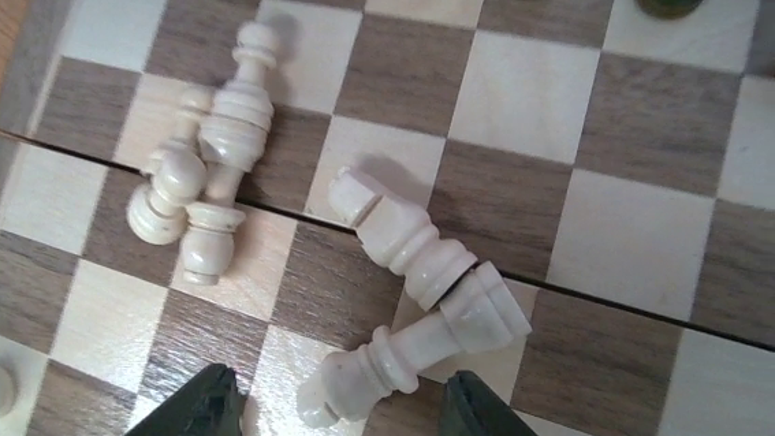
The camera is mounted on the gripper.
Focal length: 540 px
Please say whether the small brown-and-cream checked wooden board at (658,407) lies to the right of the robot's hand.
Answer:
Yes
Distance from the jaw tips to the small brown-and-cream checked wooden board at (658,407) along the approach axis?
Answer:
Approximately 0.013 m
